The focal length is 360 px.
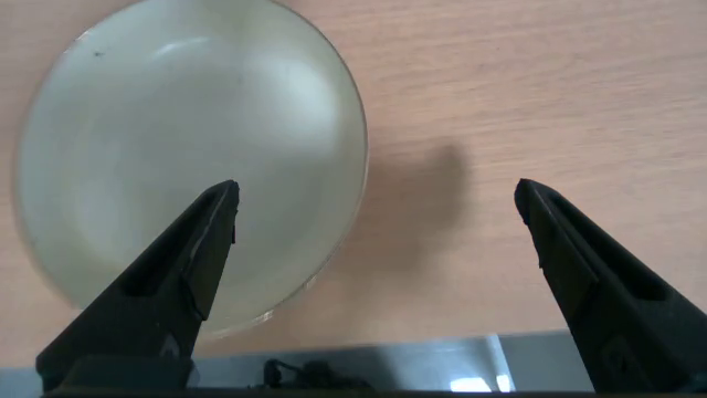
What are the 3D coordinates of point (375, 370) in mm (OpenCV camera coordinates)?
(9, 75, 156)

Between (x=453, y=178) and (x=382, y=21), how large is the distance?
3.69 inches

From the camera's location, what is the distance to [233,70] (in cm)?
19.0

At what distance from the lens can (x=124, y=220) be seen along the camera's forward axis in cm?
17.4

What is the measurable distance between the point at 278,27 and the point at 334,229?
103 mm

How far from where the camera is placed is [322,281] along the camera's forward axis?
0.163m

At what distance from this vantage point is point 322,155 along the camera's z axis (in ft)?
0.577

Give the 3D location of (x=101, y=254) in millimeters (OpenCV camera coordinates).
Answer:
(-120, 27, 169)

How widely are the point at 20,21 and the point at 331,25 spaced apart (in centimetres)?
18.2

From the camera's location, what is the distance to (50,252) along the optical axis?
0.498 ft

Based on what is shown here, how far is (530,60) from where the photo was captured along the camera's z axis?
0.184 m

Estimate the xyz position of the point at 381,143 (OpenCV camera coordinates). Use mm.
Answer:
(13, -26, 177)

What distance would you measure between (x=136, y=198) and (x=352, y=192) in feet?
0.351

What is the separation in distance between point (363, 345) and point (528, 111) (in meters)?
0.136

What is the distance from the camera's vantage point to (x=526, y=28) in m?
0.189

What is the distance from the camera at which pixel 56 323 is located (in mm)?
165

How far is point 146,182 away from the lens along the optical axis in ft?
0.586

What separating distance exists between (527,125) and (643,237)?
71mm
